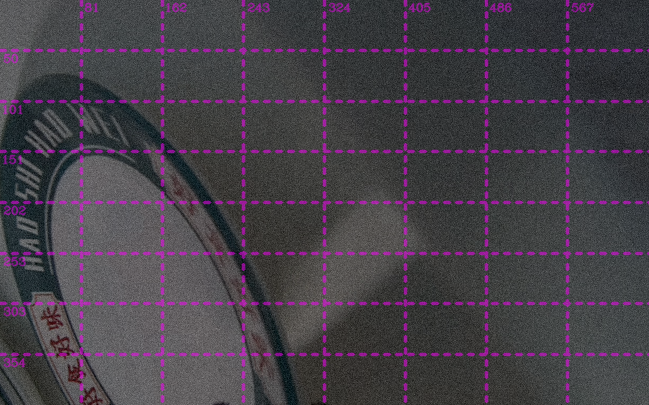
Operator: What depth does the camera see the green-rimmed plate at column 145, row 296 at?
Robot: Maybe 5.6 in.
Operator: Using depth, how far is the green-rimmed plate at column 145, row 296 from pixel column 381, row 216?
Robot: That's roughly 4.1 in.
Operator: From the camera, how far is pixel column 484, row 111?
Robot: 4.0 in from the camera.
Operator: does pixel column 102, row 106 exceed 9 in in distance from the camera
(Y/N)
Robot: N.
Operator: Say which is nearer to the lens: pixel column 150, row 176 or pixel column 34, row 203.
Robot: Pixel column 150, row 176 is closest.
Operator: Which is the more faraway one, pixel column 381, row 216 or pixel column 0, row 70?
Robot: Pixel column 0, row 70, I'd say.
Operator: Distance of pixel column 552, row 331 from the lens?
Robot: The depth is 4.5 in.
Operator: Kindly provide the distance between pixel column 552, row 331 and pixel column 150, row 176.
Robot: Around 5.0 in.
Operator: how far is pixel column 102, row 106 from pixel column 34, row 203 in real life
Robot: ~2.9 in
